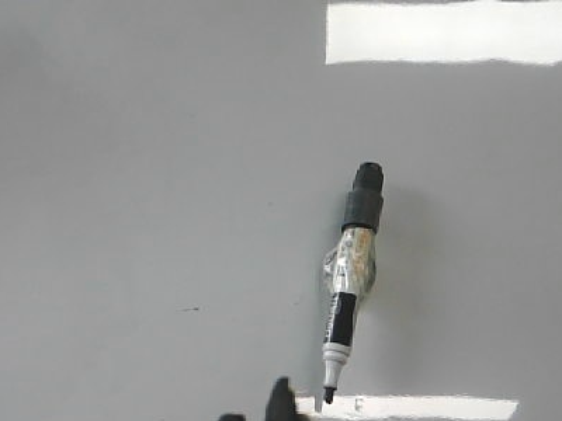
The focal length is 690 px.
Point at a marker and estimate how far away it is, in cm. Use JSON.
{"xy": [351, 260], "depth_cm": 37.1}
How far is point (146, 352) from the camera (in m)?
0.379
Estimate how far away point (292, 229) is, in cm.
39.9
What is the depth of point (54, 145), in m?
0.405
